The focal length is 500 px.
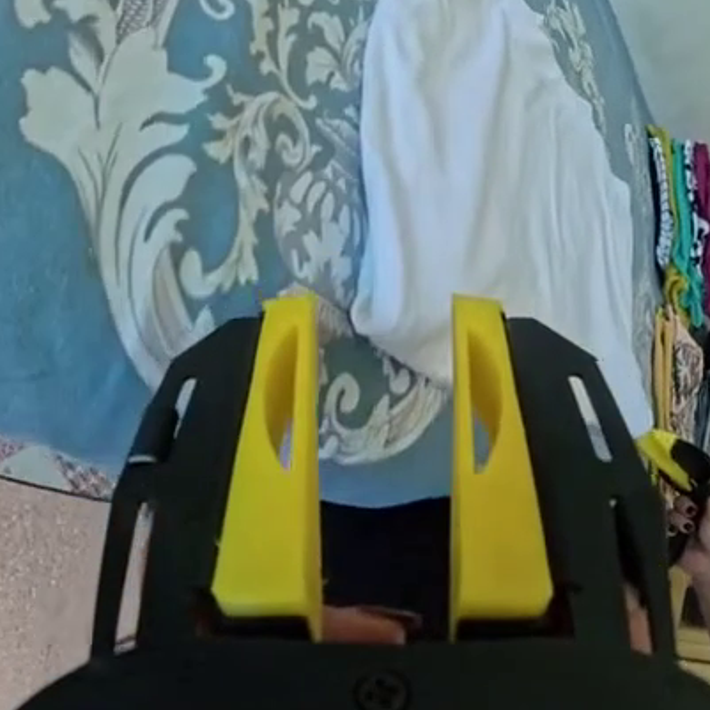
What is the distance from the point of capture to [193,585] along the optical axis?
0.066 m

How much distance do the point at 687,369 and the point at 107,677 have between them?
106.2 cm

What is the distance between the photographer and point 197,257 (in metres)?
0.163

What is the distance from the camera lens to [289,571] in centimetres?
6.8

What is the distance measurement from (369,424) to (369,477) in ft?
0.101

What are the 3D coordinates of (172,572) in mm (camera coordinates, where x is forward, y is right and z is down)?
(67, -27, 32)

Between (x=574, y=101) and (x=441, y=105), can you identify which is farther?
(x=574, y=101)

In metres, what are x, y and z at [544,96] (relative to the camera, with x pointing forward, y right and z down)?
(0.419, 0.184, -0.251)

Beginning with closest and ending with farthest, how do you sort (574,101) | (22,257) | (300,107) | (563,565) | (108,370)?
1. (563,565)
2. (22,257)
3. (108,370)
4. (300,107)
5. (574,101)

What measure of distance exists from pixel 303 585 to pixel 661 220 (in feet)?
3.629

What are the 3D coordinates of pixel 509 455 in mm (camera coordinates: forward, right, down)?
(81, 26, 17)

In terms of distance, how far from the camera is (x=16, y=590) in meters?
0.521

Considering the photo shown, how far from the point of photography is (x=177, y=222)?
157mm

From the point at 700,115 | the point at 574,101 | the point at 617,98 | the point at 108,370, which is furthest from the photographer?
the point at 700,115

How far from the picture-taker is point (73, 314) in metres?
0.135

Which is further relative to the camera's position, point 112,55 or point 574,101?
point 574,101

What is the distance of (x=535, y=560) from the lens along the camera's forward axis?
0.067 m

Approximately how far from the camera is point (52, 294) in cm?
12.9

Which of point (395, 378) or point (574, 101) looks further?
point (574, 101)

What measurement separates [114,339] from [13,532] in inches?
22.52

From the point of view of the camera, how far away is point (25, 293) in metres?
0.124

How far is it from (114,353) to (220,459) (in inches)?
3.33

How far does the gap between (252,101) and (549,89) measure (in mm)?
390
